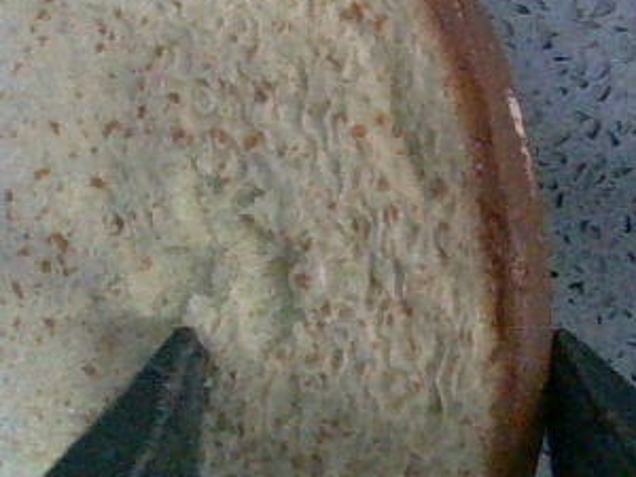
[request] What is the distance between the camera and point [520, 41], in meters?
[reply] 0.119 metres
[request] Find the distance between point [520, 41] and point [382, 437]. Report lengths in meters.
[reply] 0.060 metres
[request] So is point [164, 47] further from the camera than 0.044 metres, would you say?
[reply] yes
